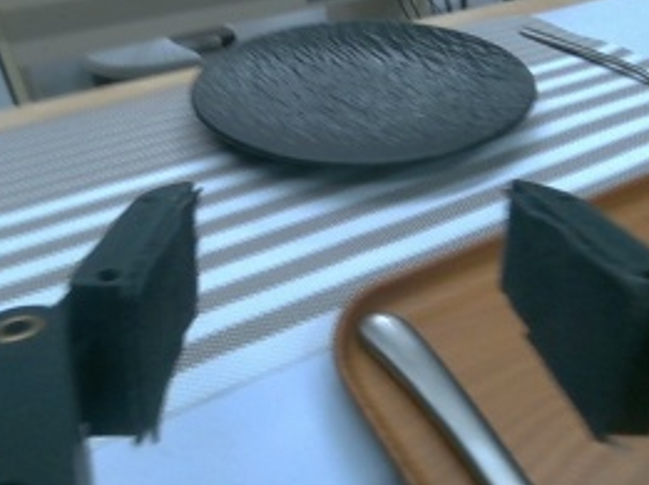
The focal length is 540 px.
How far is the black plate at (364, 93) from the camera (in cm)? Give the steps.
Physical size: about 19.8 cm
Edge pixels: (192, 93), (535, 93)
Size in the image = 535 - 192 = 343 px
Distance = focal length * physical size / size in the image = 540 * 19.8 / 343 = 31.2 cm
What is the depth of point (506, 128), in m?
0.270
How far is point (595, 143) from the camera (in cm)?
29.7
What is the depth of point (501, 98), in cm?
31.0
